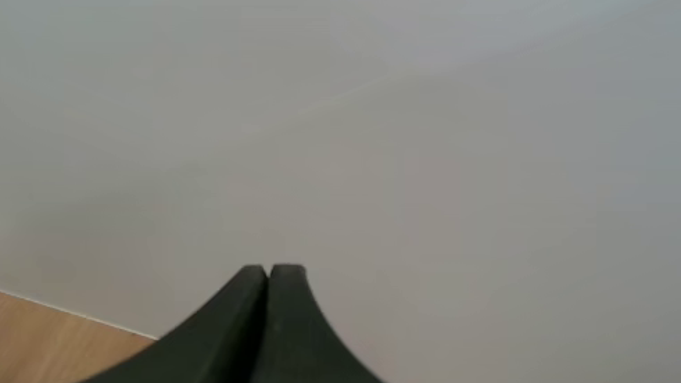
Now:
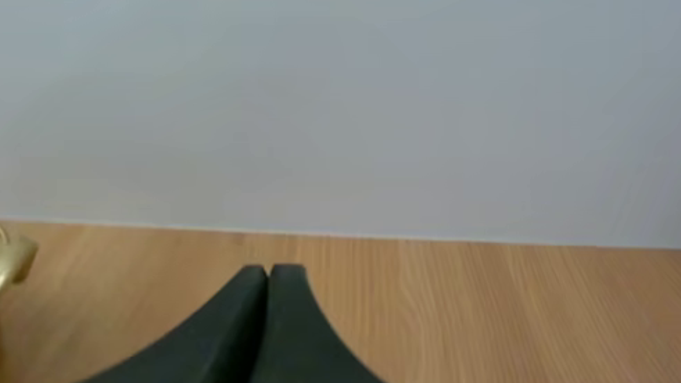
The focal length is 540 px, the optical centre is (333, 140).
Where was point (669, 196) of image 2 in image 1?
out of view
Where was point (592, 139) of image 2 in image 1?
[536, 382]
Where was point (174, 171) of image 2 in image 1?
[157, 303]
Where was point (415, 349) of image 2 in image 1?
out of view
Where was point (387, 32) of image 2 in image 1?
[369, 265]
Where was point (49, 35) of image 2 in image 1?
[58, 182]
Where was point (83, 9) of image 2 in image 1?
[92, 173]
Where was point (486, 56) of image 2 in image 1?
[455, 304]
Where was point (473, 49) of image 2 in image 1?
[445, 296]
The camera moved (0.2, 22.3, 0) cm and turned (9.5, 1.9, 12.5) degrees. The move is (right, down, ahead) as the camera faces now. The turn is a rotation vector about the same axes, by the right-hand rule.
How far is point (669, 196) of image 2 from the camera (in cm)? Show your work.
In image 1: out of view, so can't triangulate
Depth ≈ 41.1 cm
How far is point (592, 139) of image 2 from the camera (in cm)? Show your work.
In image 1: (536, 382)
Lens distortion: small
With the camera's turn undone = (536, 382) rotated by (-9.5, -1.9, -12.5) degrees = (593, 440)
Shift in y = 440 − 139 = 301 px
Pixels from centre = 440 − 140 = 300 px
Depth = (focal length × move down − pixels from centre × move ahead) ÷ shift = (540 × 22.3 − 300 × 0) ÷ 301 = (12042 − 0) ÷ 301 = 12042 ÷ 301 = 40.0 cm
